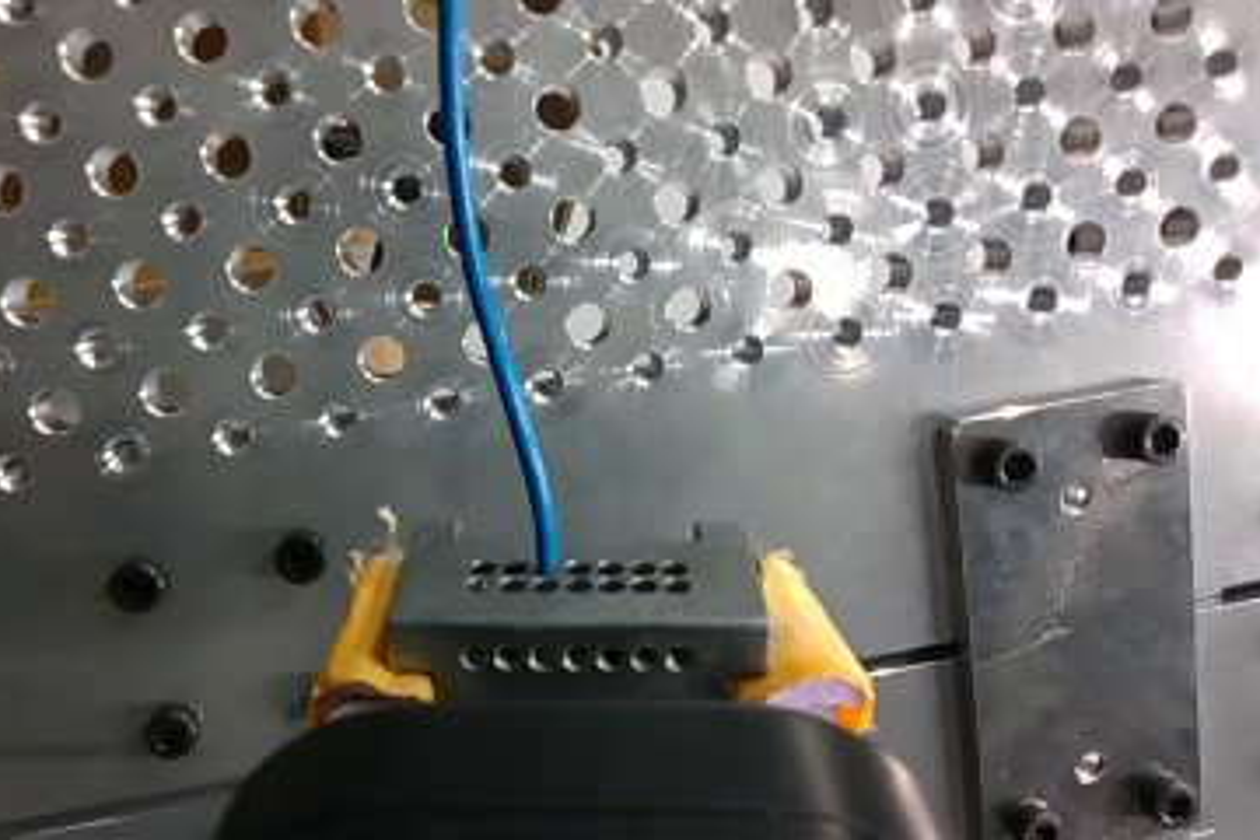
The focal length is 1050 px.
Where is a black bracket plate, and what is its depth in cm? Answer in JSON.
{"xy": [1065, 596], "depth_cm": 21.9}
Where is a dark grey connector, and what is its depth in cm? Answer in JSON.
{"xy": [579, 603], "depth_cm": 11.4}
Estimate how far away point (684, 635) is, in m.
0.111
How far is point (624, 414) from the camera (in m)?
0.206
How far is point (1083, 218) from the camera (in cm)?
20.8
